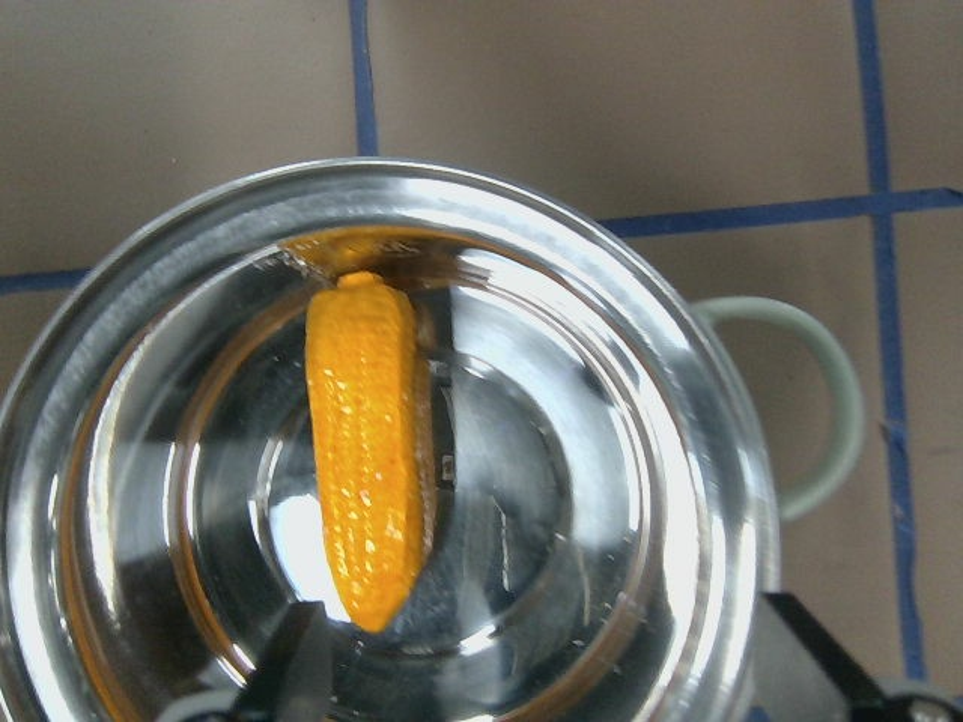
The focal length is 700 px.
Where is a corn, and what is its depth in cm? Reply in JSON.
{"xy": [358, 339], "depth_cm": 25.0}
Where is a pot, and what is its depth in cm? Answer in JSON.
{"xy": [607, 548], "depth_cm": 28.0}
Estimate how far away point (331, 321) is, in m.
0.252
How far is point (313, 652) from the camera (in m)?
0.134
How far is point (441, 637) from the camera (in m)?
0.296
